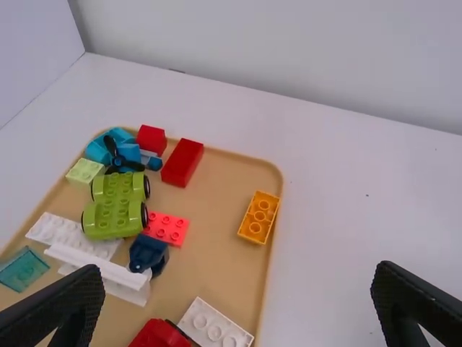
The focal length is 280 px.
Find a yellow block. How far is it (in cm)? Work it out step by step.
Location: (260, 215)
Edges: (246, 212), (273, 222)
Size in pixels = √((273 - 246)² + (222 - 212)²) = 29 px
Actual size ≈ 3.2 cm
Distance = focal length × actual size / size in pixels = 280 × 3.2 / 29 = 30.9 cm
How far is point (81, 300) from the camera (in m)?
0.082
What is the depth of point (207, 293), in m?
0.285
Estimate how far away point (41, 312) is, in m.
0.066
